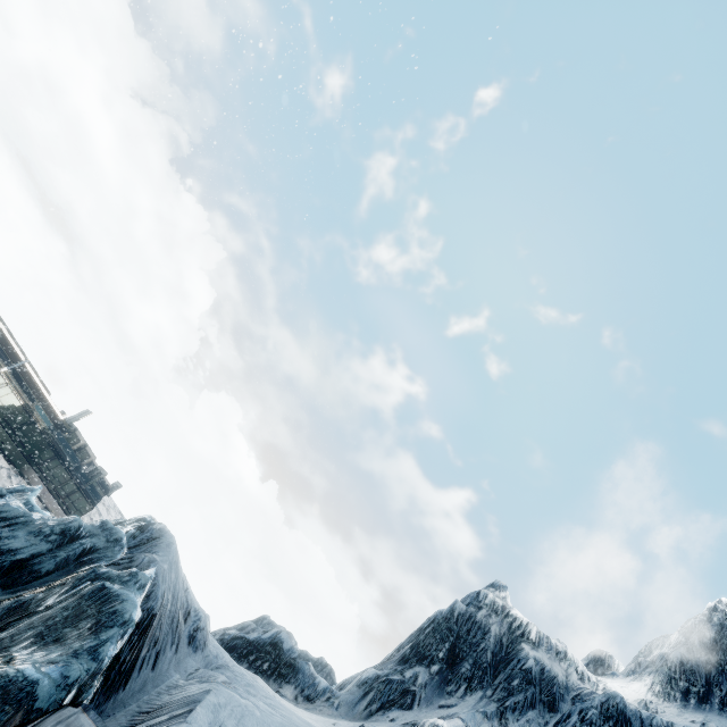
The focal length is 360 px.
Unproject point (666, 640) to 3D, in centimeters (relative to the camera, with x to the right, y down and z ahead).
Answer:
(2176, 1988, 2612)

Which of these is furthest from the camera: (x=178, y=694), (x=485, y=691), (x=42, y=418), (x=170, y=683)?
(x=42, y=418)

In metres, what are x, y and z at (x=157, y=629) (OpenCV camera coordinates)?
(-4.63, 5.98, 8.16)

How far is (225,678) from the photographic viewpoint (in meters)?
9.32

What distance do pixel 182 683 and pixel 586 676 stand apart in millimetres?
22040

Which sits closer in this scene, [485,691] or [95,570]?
[95,570]

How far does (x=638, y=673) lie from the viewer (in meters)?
21.3

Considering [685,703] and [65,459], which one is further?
[65,459]

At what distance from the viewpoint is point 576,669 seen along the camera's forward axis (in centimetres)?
2003

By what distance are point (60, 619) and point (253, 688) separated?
7.87 meters

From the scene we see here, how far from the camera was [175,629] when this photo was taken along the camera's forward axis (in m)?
9.10

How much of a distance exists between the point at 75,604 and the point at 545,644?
80.4 feet

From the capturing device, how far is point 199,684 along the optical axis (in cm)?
818

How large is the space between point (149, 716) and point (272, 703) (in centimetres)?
577

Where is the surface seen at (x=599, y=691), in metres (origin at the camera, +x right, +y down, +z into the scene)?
(12.27, 17.06, 18.92)

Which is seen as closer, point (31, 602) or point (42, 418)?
point (31, 602)

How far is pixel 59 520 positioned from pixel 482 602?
23.3m

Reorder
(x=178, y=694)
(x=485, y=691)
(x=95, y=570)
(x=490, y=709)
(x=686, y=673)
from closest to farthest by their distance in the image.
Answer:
(x=95, y=570) → (x=178, y=694) → (x=490, y=709) → (x=485, y=691) → (x=686, y=673)

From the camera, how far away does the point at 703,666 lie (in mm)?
20250

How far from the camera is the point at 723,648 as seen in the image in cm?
2097

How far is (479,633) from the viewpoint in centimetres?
2030

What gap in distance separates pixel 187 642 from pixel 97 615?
550 centimetres

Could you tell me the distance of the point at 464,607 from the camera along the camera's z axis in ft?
71.9
